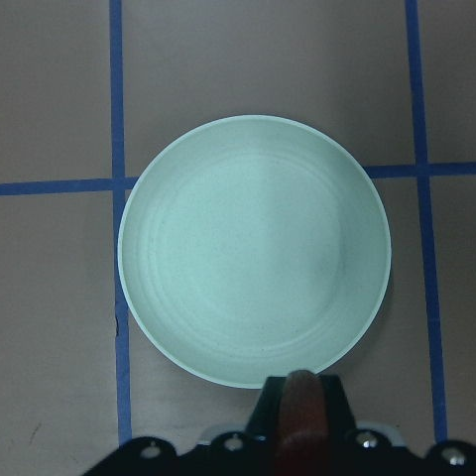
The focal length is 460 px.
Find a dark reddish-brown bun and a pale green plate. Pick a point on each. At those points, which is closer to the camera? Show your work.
Dark reddish-brown bun: pixel (299, 417), depth ≈ 13.0 cm
Pale green plate: pixel (254, 249), depth ≈ 35.9 cm
Depths: 13.0 < 35.9
Closer to the camera: dark reddish-brown bun
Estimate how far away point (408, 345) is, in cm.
35.8
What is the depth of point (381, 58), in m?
0.371
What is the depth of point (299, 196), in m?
0.361
